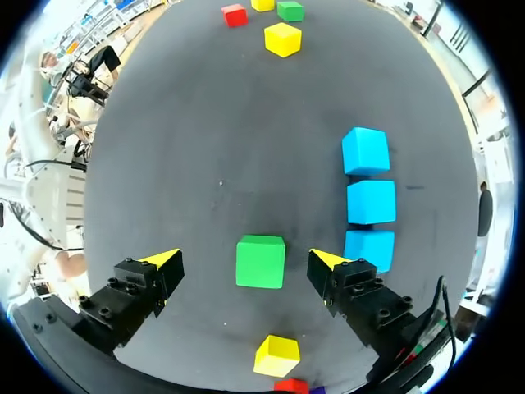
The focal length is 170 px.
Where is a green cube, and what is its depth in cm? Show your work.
Location: (260, 262)
Edge pixels: (235, 260), (285, 263)
Apparent size = √((285 - 235)² + (263 - 260)²) = 50 px
Real size ≈ 3.0 cm
Depth = focal length · real size / apparent size = 170 · 3.0 / 50 = 10.2 cm
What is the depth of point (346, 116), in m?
0.134
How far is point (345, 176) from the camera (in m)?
0.128
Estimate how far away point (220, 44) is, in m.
0.163
